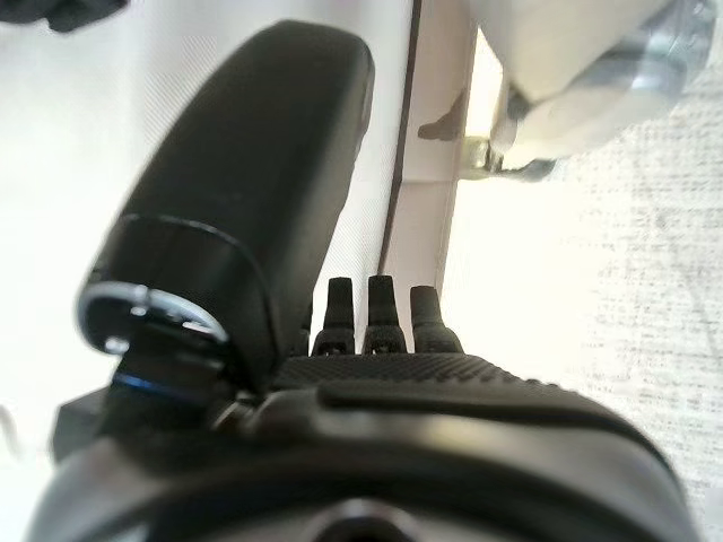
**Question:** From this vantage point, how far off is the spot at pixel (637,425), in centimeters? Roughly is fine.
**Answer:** 56 cm

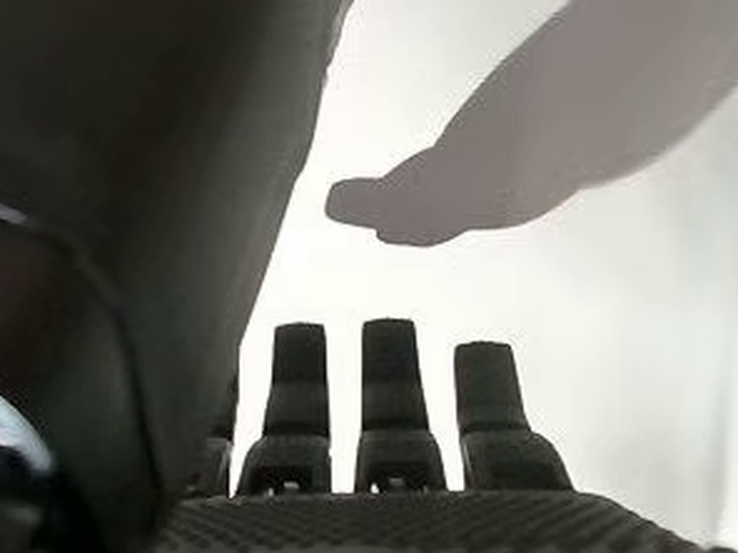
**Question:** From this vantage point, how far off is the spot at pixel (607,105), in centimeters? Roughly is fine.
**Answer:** 27 cm

